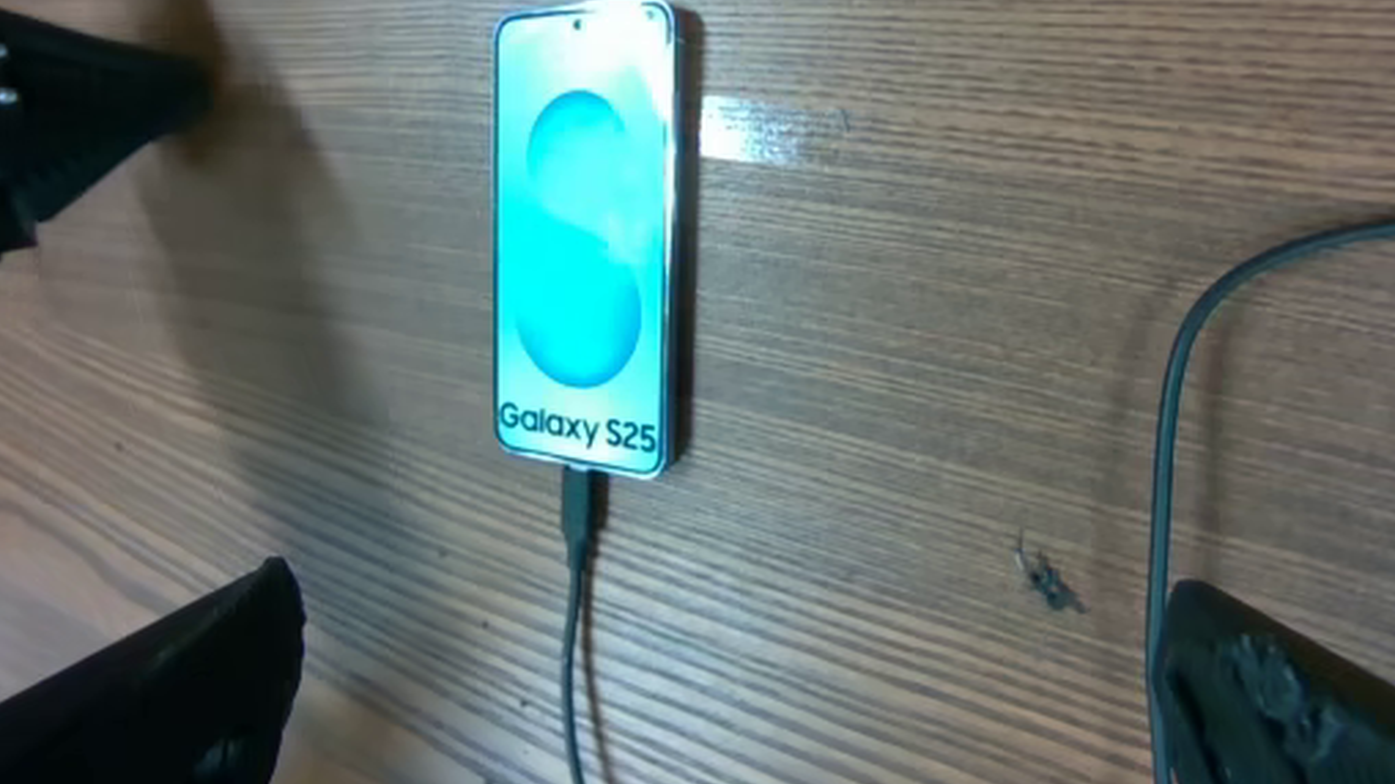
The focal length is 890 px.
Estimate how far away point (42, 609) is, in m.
0.463
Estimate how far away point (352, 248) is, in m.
0.341
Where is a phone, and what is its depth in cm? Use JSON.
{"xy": [585, 121], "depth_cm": 27.8}
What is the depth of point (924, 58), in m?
0.239
